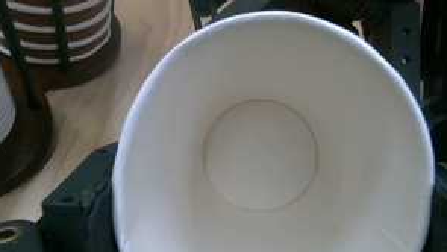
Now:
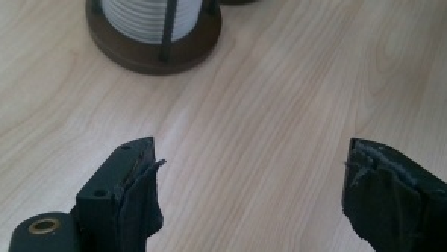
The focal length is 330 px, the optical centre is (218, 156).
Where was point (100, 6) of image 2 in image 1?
out of view
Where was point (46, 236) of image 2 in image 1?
on the gripper
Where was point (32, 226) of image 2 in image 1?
on the gripper
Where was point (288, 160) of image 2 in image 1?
out of view
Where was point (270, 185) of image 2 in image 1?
out of view
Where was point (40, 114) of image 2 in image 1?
out of view
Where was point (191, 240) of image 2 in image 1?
out of view
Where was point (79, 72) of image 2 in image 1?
out of view
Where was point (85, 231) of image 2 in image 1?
on the gripper
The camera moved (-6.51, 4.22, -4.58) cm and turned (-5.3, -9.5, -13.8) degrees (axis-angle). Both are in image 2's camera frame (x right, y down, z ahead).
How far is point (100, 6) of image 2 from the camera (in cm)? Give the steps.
Match in image 1: out of view, so can't triangulate
Depth: about 24.3 cm
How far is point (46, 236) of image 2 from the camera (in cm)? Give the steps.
Match in image 1: it moves with the camera, so can't triangulate
Depth: about 6.5 cm
